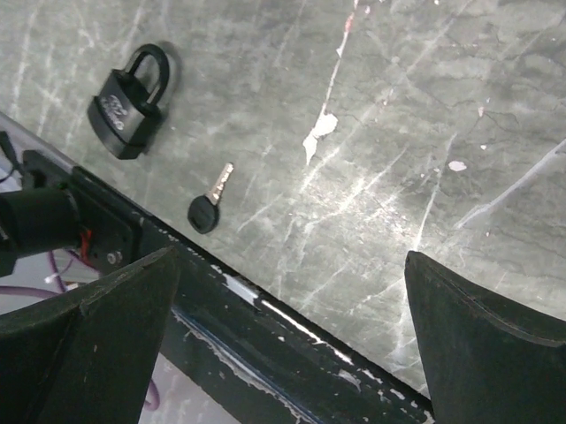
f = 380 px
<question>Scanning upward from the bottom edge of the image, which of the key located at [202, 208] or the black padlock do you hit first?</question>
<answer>the key</answer>
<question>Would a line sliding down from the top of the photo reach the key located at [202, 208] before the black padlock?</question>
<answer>no</answer>
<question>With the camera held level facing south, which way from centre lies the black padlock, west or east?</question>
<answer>east</answer>
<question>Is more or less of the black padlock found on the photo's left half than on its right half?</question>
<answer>more</answer>
